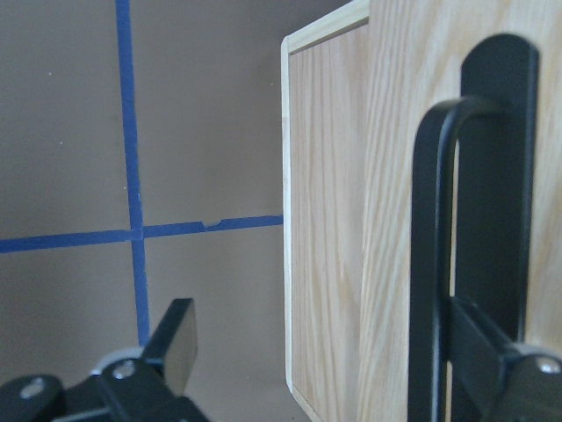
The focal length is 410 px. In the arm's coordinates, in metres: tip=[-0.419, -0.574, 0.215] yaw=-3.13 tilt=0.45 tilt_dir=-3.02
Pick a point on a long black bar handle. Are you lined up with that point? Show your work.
Long black bar handle: pixel (440, 127)
Where the gripper would land: (198, 219)
Error right in the picture ≈ 0.029 m
Error up in the picture ≈ 0.068 m
Picture right, in the arm's axes = (cos(yaw), sin(yaw)) = (cos(-3.13), sin(-3.13)) = (-1.000, -0.012)
Picture up, in the arm's axes = (-sin(yaw), cos(yaw)) = (0.012, -1.000)
Move = error right × picture right + error up × picture up = 0.029 × (-1.000, -0.012) + 0.068 × (0.012, -1.000) = (-0.028, -0.068) m
New position = tip + move = (-0.419, -0.574) + (-0.028, -0.068) = (-0.447, -0.642) m
Distance to move = √((-0.028)² + (-0.068)²) = 0.074 m
Lined up (within 0.02 m)? 0.074 ≥ 0.02, so no
